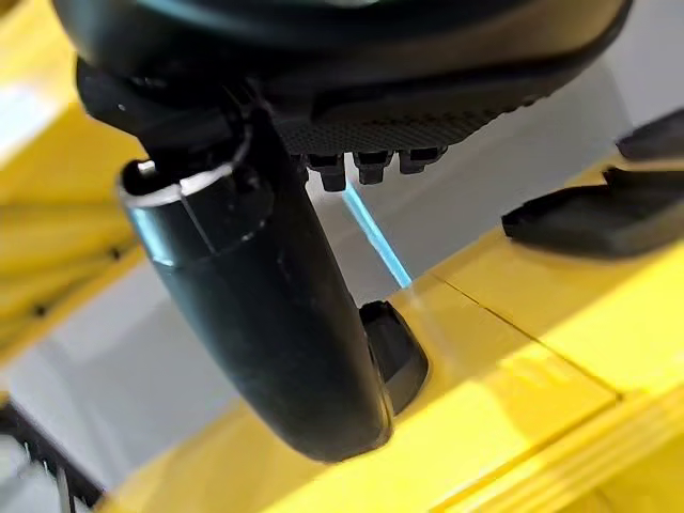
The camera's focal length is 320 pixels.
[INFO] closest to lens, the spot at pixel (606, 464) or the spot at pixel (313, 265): the spot at pixel (313, 265)
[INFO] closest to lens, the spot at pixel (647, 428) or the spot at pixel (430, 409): the spot at pixel (647, 428)
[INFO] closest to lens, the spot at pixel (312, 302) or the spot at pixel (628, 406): the spot at pixel (312, 302)
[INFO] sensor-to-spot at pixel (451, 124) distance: 69 mm
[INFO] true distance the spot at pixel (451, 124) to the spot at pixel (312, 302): 48 mm
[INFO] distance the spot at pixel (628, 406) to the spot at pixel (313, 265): 267 mm
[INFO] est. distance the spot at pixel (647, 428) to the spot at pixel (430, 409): 165 mm
